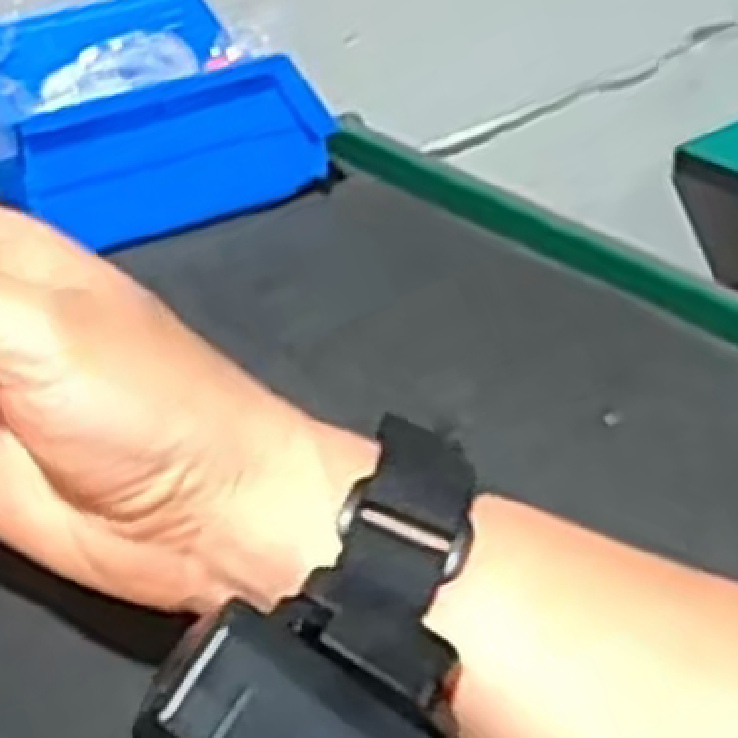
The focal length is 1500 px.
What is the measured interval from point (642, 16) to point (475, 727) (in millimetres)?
745

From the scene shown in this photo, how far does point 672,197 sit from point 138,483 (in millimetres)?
746

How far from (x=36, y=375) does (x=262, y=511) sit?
58 millimetres

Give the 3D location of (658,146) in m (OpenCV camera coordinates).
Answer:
(0.186, -0.145, 1.002)

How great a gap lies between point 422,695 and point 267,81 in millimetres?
350

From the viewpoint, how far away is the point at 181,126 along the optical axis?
0.594 metres

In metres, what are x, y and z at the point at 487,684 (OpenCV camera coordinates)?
(0.024, 0.065, 0.317)

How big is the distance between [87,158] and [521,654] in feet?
1.086

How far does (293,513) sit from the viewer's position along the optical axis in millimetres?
330

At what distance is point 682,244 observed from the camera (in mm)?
1025

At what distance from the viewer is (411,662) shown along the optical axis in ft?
0.991

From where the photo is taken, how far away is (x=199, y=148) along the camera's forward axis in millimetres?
599

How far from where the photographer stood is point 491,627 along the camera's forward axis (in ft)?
1.046

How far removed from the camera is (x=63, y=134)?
22.54 inches

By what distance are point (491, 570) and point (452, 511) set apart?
0.015 meters

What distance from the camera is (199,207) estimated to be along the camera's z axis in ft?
1.995

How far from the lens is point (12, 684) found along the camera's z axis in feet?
1.305

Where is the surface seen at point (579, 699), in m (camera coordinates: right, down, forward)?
(0.042, 0.067, 0.312)
